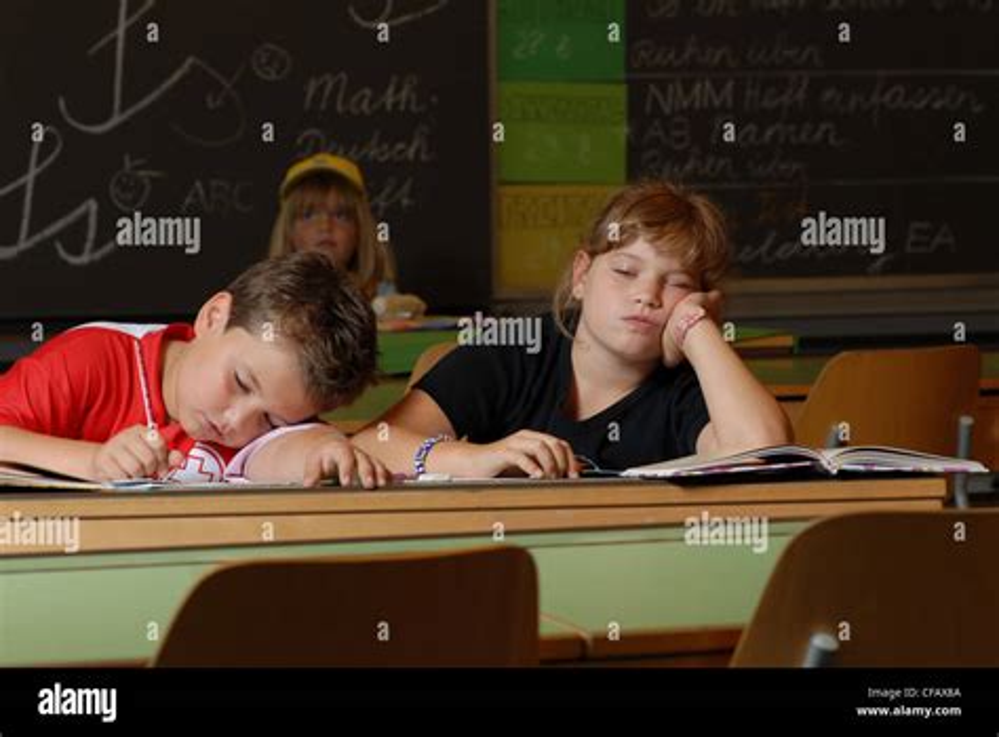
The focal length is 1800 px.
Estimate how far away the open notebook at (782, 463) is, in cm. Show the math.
Opposite edges: (621, 472), (983, 465)
True span ~ 34.2 cm
Span in the image = sqrt((983 - 621)**2 + (472 - 465)**2) = 362 px
Depth = focal length * true span / span in the image = 1800 * 34.2 / 362 = 170.1 cm
